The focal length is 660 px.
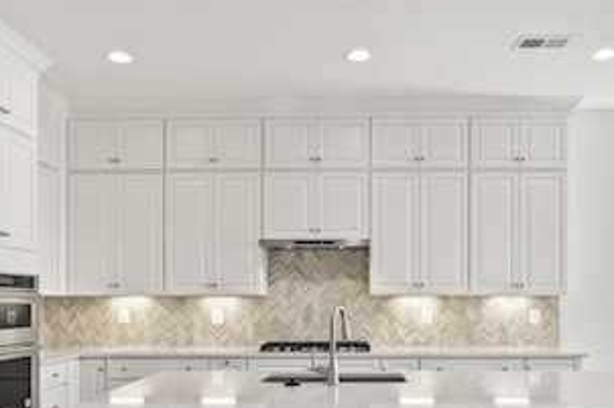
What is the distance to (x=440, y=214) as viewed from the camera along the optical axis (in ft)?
17.4

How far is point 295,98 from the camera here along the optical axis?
5376mm

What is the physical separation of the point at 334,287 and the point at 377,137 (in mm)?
1300

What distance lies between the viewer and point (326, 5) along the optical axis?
12.1ft

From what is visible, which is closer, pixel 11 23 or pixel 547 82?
pixel 11 23

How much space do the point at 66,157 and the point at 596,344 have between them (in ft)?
15.4

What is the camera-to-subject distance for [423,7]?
3683 millimetres

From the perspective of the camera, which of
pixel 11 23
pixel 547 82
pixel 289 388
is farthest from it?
pixel 547 82

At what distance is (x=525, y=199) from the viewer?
17.3ft

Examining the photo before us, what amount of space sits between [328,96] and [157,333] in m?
2.43

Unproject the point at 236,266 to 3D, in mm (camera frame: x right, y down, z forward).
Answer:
(-560, 523, 5383)

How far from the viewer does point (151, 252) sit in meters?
5.46

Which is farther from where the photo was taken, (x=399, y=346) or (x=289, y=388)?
(x=399, y=346)

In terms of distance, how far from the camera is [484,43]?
418 centimetres

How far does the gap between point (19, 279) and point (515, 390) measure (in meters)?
3.01

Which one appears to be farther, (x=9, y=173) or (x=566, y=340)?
(x=566, y=340)

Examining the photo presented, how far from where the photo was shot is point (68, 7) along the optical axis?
381 centimetres

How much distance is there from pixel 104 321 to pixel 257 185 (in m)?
1.77

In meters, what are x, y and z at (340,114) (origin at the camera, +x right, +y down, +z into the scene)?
(0.28, -0.70, 5.46)

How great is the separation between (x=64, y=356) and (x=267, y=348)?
1505 mm

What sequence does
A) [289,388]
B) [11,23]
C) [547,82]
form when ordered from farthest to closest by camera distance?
[547,82] → [11,23] → [289,388]

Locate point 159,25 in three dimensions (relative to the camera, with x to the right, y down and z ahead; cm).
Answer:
(-84, -101, 402)

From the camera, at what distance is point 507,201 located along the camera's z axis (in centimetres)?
528
